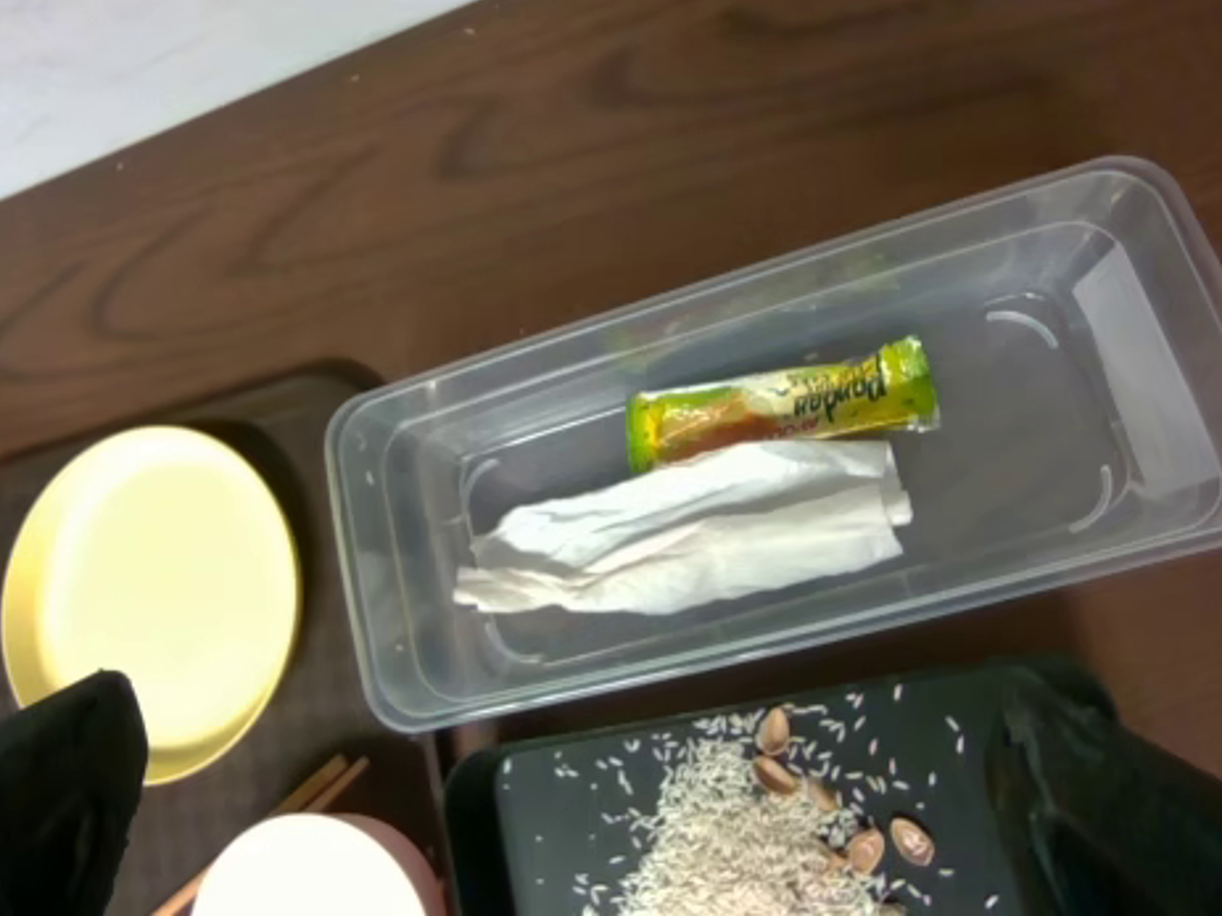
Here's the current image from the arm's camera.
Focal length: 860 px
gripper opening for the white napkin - 62 mm
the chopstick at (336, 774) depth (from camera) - 422 mm
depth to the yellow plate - 473 mm
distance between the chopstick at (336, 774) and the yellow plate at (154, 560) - 159 mm
